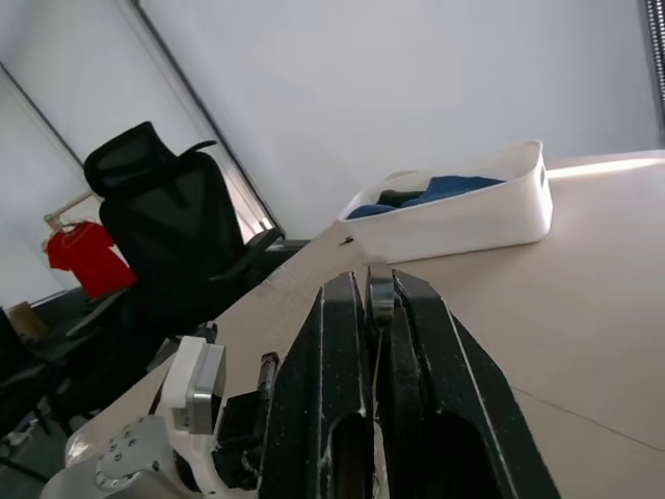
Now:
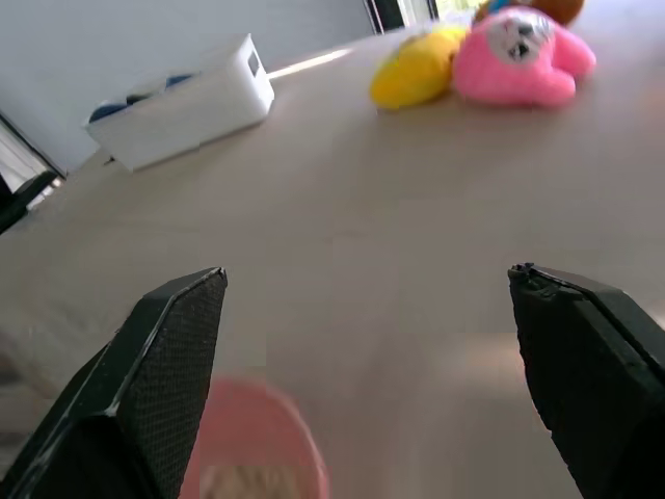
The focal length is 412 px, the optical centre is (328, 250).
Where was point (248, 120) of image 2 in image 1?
[528, 238]
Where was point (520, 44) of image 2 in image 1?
out of view
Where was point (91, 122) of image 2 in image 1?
[349, 219]
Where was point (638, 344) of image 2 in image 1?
on the gripper
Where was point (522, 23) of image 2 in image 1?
out of view
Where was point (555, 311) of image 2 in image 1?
on the gripper
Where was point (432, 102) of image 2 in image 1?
out of view
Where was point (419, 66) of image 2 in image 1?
out of view
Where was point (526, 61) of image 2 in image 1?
out of view
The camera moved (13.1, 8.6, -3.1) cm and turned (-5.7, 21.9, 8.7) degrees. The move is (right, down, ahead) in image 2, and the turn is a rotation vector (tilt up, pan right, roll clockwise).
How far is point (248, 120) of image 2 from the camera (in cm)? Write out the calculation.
Same point in image 1: (528, 238)
Lens distortion: small
With the camera's turn undone = (528, 238) rotated by (5.7, -21.9, -8.7) degrees = (352, 183)
Parallax in x = 352 - 248 = 104 px
Pixels from centre = 352 - 328 = 24 px
Depth = (focal length * move right - pixels from centre * move ahead) / parallax = (412 * 13.1 - 24 * (-3.1)) / 104 = (5397.2 - (-74.4)) / 104 = 5471.6 / 104 = 52.6 cm
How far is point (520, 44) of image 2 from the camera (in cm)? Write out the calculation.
Same point in image 1: out of view, so can't triangulate
Estimated depth: about 27.9 cm
